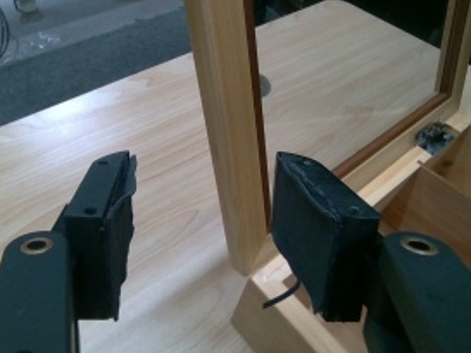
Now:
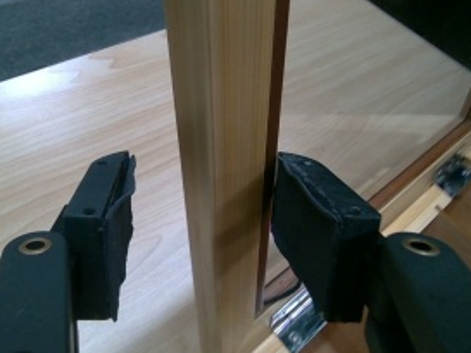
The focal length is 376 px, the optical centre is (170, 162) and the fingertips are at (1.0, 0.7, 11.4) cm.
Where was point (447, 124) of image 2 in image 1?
[424, 98]
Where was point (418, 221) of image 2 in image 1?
[401, 172]
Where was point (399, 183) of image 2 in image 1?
[380, 142]
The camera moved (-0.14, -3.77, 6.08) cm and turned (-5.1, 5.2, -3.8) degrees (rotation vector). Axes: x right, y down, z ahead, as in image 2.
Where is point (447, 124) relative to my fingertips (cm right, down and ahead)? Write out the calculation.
Same point in image 1: (424, 98)
Lens distortion: small
Corrected for the turn = (424, 98) rotated by (5.1, -5.2, 3.8) degrees = (385, 83)
Shift in x = 385 − 447 = -62 px
Pixels from centre = 385 − 170 = 215 px
Depth = (focal length × move right − pixels from centre × move ahead) ÷ shift = (376 × (-0.14) − 215 × 6.08) ÷ (-62) = (-52.64 − 1307.2) ÷ (-62) = -1359.84 ÷ (-62) = 21.9 cm
Right of the camera ≈ 16.3 cm
Down from the camera ≈ -2.2 cm
Offset = (right, down, depth) − fingertips = (16.3, -2.2, 21.9) − (1.0, 0.7, 11.4) = (15.3, -2.9, 10.5) cm
Between the fingers? no
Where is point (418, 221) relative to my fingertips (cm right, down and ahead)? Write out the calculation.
Same point in image 1: (401, 172)
Lens distortion: small
Corrected for the turn = (401, 172) rotated by (5.1, -5.2, 3.8) degrees = (356, 152)
Shift in y = 152 − 221 = -69 px
Pixels from centre = 152 − 162 = -10 px
Depth = (focal length × move down − pixels from centre × move ahead) ÷ shift = (376 × (-3.77) − (-10) × 6.08) ÷ (-69) = (-1417.52 − (-60.8)) ÷ (-69) = -1356.72 ÷ (-69) = 19.7 cm
Right of the camera = (x − centre x) × depth ÷ focal length = (418 − 170) × 19.7 ÷ 376 = 13.0 cm
Down from the camera = (y − centre y) × depth ÷ focal length = (221 − 162) × 19.7 ÷ 376 = 3.1 cm
Offset = (right, down, depth) − fingertips = (13.0, 3.1, 19.7) − (1.0, 0.7, 11.4) = (12.0, 2.4, 8.3) cm
Between the fingers? no
